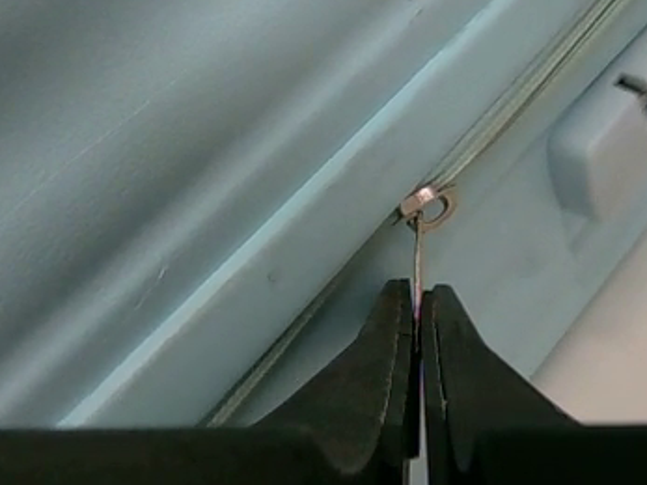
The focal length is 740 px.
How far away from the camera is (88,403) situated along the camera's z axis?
4.23 inches

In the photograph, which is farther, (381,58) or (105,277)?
(381,58)

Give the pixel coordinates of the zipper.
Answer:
[605,21]

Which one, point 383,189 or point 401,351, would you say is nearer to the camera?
point 401,351

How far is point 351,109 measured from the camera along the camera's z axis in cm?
13.0

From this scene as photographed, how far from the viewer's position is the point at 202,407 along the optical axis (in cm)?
12.0

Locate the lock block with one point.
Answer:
(642,114)

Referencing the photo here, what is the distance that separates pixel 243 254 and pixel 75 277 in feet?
0.085

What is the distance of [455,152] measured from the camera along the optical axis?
0.479 ft

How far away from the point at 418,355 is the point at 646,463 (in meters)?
0.076

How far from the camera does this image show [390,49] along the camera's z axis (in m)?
0.130

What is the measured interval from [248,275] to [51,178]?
3.4 cm

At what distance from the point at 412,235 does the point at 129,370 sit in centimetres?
6.2

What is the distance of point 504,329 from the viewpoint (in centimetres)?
19.7

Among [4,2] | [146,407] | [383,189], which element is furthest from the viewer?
[383,189]

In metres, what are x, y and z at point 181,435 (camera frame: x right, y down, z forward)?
(-0.007, 0.009, 0.036)

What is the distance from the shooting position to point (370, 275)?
14.2cm

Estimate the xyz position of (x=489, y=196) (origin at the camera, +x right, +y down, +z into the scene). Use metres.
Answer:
(0.037, -0.010, 0.161)

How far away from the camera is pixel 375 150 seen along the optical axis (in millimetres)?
132
